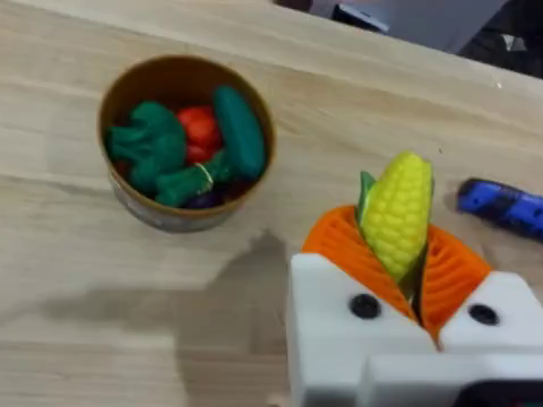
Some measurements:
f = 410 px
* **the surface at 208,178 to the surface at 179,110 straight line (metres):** 0.096
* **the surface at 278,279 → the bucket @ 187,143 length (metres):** 0.165
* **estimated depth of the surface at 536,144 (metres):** 0.580
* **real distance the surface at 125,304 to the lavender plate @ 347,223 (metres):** Lavender plate not visible.
